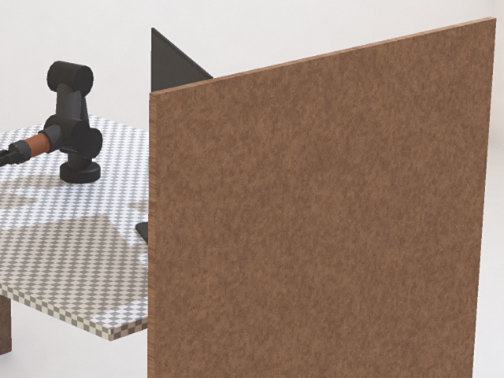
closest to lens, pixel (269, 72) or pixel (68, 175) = pixel (269, 72)
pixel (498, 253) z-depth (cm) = 694
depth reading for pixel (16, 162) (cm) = 440
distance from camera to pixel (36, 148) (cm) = 444
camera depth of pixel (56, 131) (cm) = 448
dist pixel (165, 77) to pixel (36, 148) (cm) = 42
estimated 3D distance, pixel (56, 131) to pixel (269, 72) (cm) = 97
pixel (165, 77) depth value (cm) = 426
